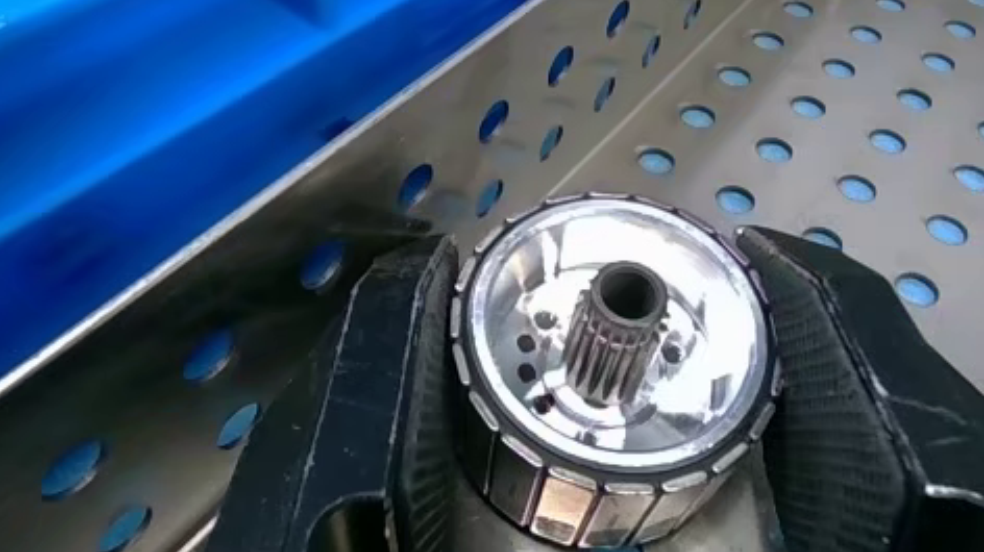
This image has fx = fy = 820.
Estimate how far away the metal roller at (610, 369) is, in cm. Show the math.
True size ≈ 3.3 cm
Endpoints: (459, 379), (775, 360)
Size in pixels = √((775 - 459)² + (379 - 360)²) = 317 px
Depth = focal length · true size / size in pixels = 820 · 3.3 / 317 = 8.5 cm
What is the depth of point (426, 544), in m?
0.068
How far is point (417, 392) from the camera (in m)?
0.070
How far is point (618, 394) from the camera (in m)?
0.085
